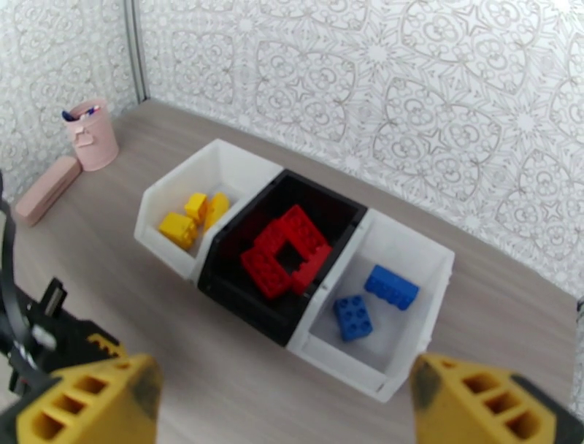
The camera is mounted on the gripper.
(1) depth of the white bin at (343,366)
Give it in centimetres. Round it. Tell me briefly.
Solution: I'd estimate 27 centimetres.
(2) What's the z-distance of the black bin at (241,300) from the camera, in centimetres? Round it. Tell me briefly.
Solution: Looks like 31 centimetres.
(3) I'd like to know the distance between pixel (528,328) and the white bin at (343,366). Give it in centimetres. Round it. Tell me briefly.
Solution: I'd say 32 centimetres.
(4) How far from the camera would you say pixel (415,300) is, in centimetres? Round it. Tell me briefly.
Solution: 36 centimetres.
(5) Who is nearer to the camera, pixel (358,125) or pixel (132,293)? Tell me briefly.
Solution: Pixel (132,293) is nearer the lens.
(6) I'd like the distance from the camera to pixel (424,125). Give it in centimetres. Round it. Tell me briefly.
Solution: 42 centimetres.
